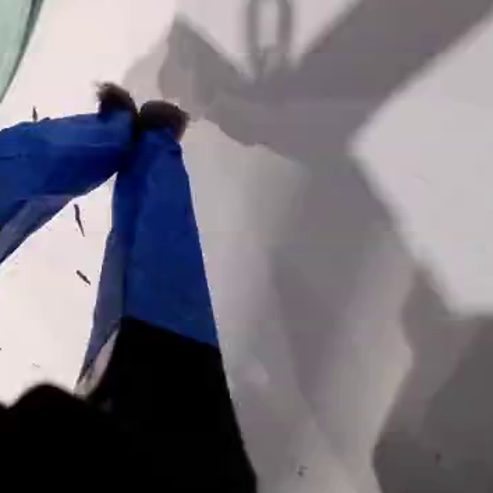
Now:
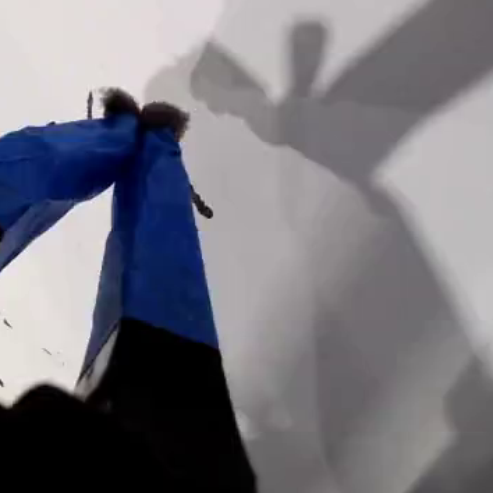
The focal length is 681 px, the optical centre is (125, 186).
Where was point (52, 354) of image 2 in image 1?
[39, 367]
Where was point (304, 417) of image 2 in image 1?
[273, 373]
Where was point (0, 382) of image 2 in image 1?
out of view
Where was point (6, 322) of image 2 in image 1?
out of view
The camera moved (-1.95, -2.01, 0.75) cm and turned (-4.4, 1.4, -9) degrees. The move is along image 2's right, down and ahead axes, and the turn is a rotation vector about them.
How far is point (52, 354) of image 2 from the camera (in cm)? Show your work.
In image 1: (39, 367)
Lens distortion: small
With the camera's turn undone = (39, 367) rotated by (4.4, -1.4, 9) degrees = (1, 296)
Disparity in y = 296 - 354 = -58 px
Pixels from centre = 296 - 186 = 110 px
Depth = (focal length · move down - pixels from centre · move ahead) / disparity = (681 · (-2.01) - 110 · 0.75) / (-58) = (-1368.81 - 82.5) / (-58) = -1451.31 / (-58) = 25.0 cm
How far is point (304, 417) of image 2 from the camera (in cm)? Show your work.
In image 1: (273, 373)
Lens distortion: small
With the camera's turn undone = (273, 373) rotated by (4.4, -1.4, 9) degrees = (227, 336)
Disparity in y = 336 - 417 = -81 px
Pixels from centre = 336 - 186 = 150 px
Depth = (focal length · move down - pixels from centre · move ahead) / disparity = (681 · (-2.01) - 150 · 0.75) / (-81) = (-1368.81 - 112.5) / (-81) = -1481.31 / (-81) = 18.3 cm
